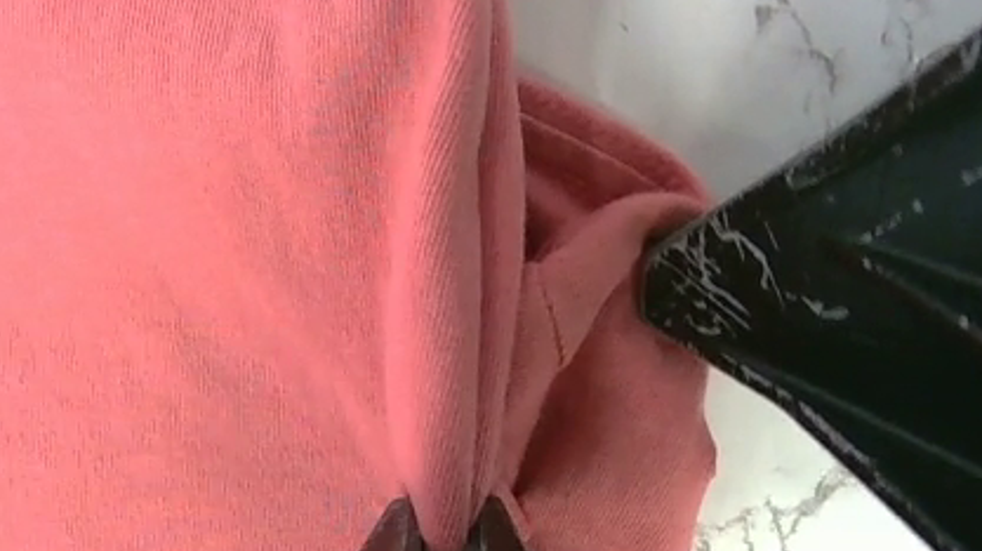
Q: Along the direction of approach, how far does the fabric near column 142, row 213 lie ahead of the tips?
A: 3.1 cm
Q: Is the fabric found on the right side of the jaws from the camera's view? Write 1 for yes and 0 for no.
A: 0
